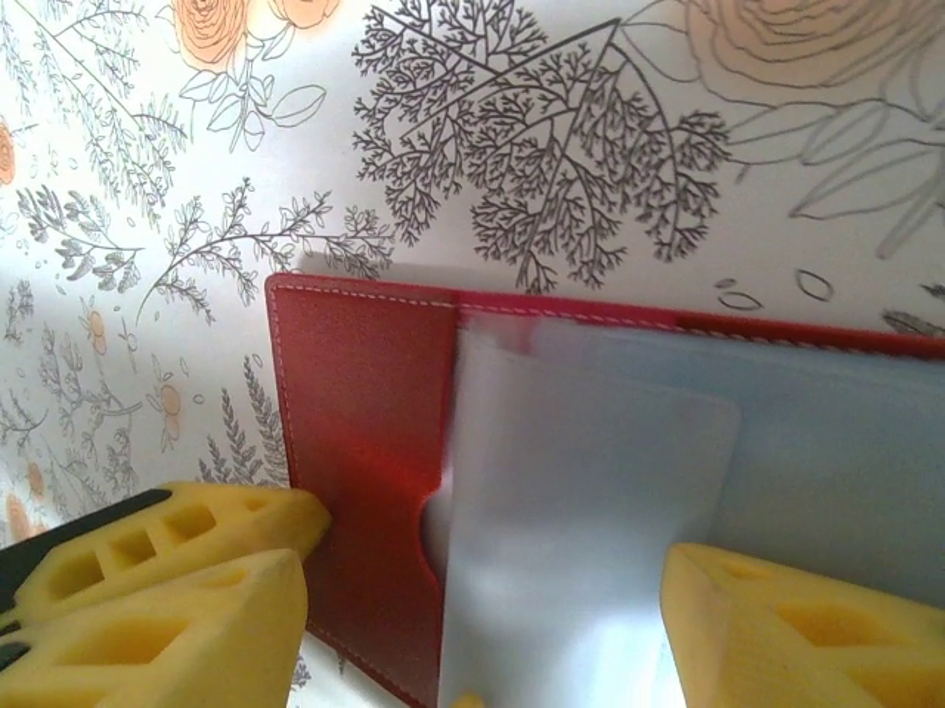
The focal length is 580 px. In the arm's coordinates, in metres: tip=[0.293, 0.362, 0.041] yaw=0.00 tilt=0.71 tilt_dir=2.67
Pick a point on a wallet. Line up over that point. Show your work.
Wallet: at (510, 453)
Going straight down, the gripper lands at: (548, 527)
Gap right in the picture ≈ -0.008 m
Gap up in the picture ≈ 0.014 m
Picture right, in the arm's axes = (cos(yaw), sin(yaw)) = (cos(0.00), sin(0.00)) = (1.000, 0.000)
Picture up, in the arm's axes = (-sin(yaw), cos(yaw)) = (0.000, 1.000)
Move = gap right * picture right + gap up * picture up = -0.008 * (1.000, 0.000) + 0.014 * (0.000, 1.000) = (-0.008, 0.014) m
Target = tip + move = (0.293, 0.362) + (-0.008, 0.014) = (0.285, 0.376) m
Distance to move = sqrt((-0.008)^2 + 0.014^2) = 0.016 m
Lined up before the move (within 0.02 m)? 0.016 < 0.02, so yes
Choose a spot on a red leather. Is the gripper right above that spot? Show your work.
Red leather: at (365, 350)
Going straight down, the gripper lands at: (548, 527)
Gap right in the picture ≈ -0.048 m
Gap up in the picture ≈ 0.031 m
Picture right, in the arm's axes = (cos(yaw), sin(yaw)) = (cos(0.00), sin(0.00)) = (1.000, 0.000)
Picture up, in the arm's axes = (-sin(yaw), cos(yaw)) = (0.000, 1.000)
Move = gap right * picture right + gap up * picture up = -0.048 * (1.000, 0.000) + 0.031 * (0.000, 1.000) = (-0.048, 0.031) m
Target = tip + move = (0.293, 0.362) + (-0.048, 0.031) = (0.245, 0.393) m
Distance to move = sqrt((-0.048)^2 + 0.031^2) = 0.057 m
Lined up (within 0.02 m)? 0.057 >= 0.02, so no
